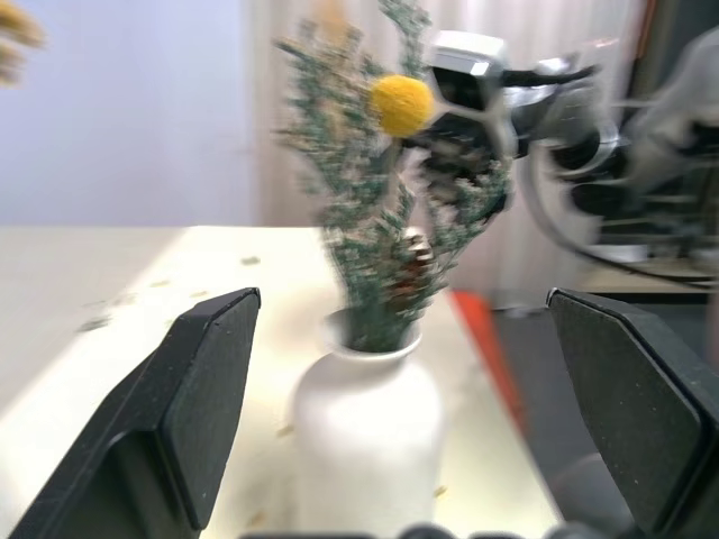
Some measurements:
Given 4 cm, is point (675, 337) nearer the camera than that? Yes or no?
no
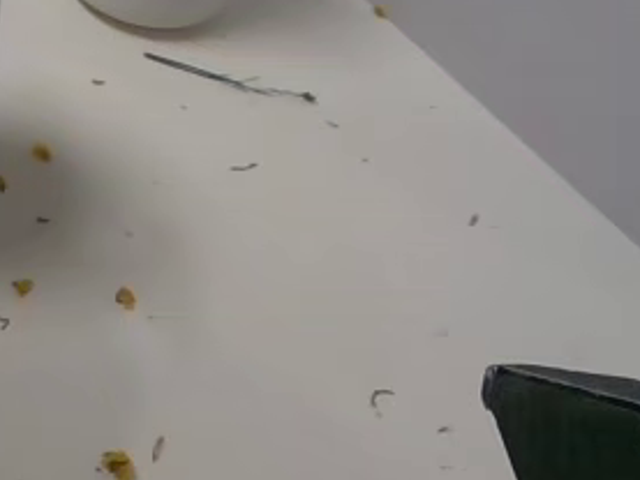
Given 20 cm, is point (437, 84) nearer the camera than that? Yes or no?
no
